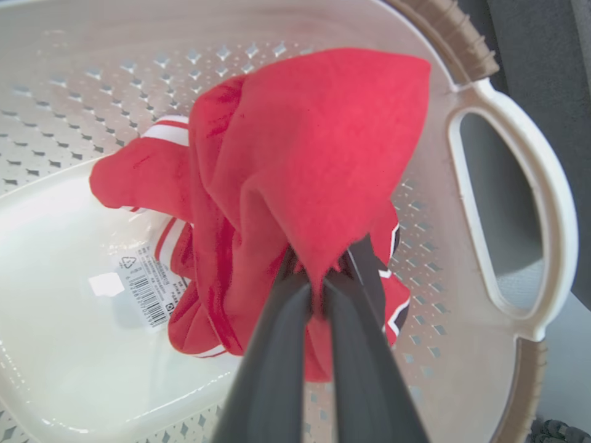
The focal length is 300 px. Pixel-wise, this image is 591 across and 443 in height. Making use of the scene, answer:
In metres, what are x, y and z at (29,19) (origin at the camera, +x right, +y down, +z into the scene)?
(-0.080, -0.061, 0.091)

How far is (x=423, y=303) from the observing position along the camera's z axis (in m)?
0.17

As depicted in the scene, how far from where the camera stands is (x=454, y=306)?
0.492 ft

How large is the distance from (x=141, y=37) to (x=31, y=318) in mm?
195

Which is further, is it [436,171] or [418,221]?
[418,221]

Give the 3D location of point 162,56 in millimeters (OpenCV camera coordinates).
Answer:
(-56, -70, 130)

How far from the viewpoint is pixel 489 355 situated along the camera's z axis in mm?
135

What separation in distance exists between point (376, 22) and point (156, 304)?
0.703 feet

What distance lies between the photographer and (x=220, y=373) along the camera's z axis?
0.23m

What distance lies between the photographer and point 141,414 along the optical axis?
219mm

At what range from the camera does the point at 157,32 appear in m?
0.11

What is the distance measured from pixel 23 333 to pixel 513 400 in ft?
0.93

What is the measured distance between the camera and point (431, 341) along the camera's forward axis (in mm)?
164

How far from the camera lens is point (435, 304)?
16.1 cm

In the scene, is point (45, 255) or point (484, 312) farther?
point (45, 255)

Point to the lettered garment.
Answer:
[313, 154]

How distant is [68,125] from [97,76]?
43 millimetres

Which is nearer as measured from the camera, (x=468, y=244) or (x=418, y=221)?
(x=468, y=244)
